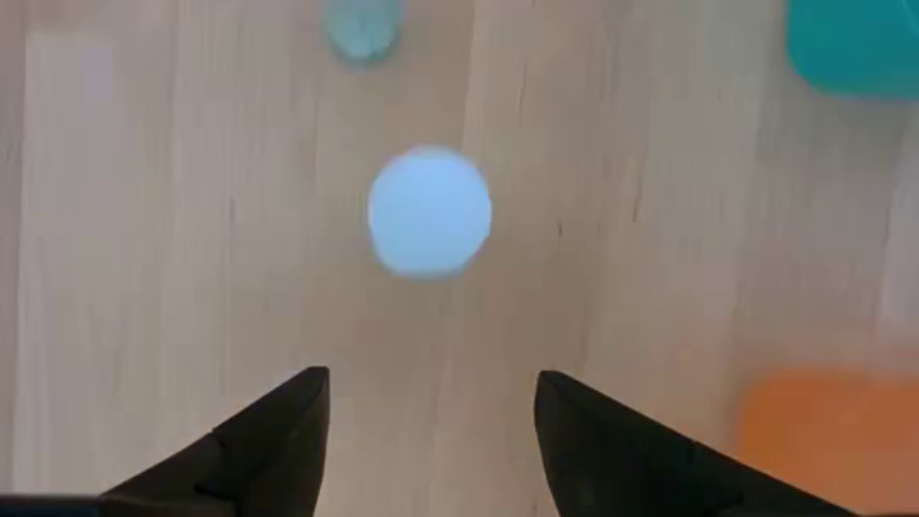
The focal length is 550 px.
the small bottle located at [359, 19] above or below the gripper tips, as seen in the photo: Above.
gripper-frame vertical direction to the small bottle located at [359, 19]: Up.
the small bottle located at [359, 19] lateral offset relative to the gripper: Left: 1.9 cm.
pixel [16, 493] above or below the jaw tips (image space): Below.
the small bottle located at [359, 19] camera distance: 17.0 cm.
